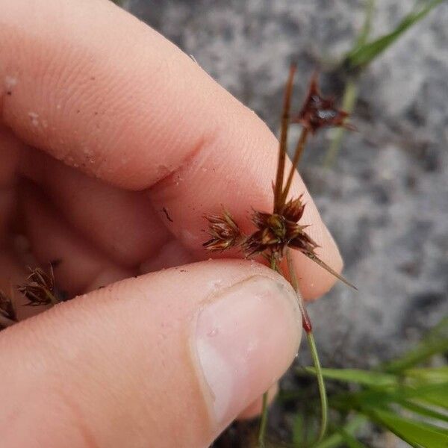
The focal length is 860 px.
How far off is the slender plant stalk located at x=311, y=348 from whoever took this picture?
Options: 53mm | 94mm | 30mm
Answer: 94mm
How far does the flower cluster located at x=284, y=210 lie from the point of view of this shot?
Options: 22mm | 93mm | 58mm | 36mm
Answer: 93mm
